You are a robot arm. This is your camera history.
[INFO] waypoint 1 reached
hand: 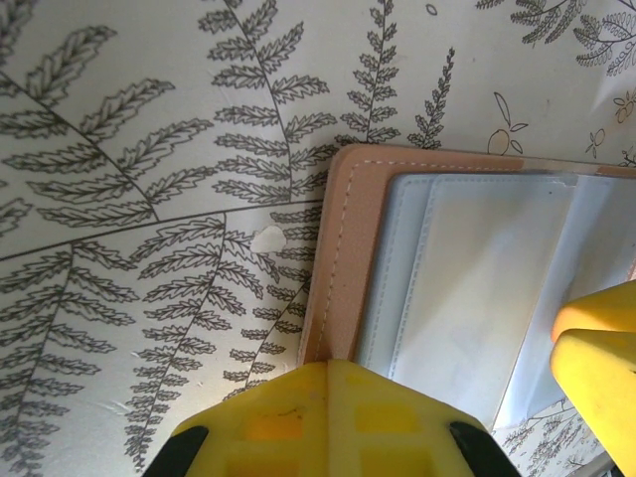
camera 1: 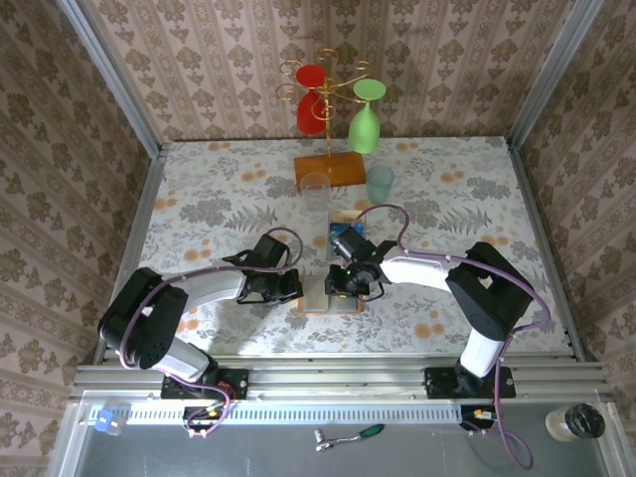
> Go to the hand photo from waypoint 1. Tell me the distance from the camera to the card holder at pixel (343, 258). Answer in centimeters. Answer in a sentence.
Along the camera's viewing axis, the card holder at pixel (343, 258) is 8.5 centimeters out.
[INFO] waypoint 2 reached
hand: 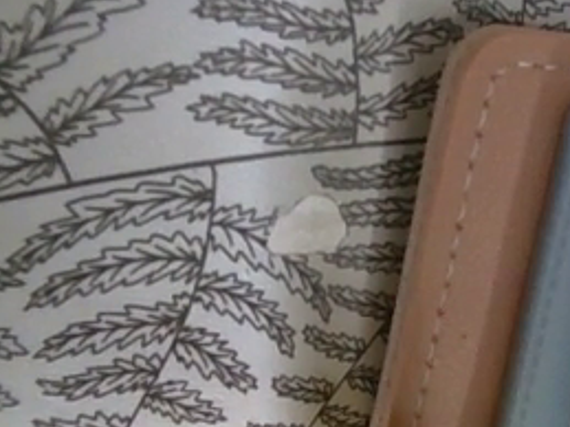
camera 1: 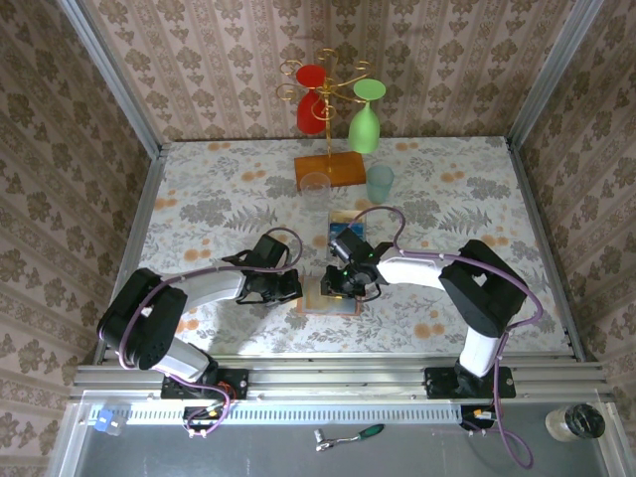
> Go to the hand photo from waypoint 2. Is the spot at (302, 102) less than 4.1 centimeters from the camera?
No
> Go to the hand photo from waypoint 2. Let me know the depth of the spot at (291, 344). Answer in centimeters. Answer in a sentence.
Seen from the camera, the spot at (291, 344) lies at a depth of 8.2 centimeters.
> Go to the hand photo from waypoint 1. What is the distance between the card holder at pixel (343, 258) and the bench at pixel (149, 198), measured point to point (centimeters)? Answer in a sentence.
Measured in 3D, the distance from the card holder at pixel (343, 258) to the bench at pixel (149, 198) is 4.1 centimeters.
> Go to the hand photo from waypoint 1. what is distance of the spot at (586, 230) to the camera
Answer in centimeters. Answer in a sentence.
The camera sees the spot at (586, 230) at a depth of 14.1 centimeters.
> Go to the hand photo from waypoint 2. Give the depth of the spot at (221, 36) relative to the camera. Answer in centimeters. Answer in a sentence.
The distance between the lens and the spot at (221, 36) is 7.0 centimeters.
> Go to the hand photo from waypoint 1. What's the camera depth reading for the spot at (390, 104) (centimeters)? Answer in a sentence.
The camera's distance to the spot at (390, 104) comes out to 8.1 centimeters.
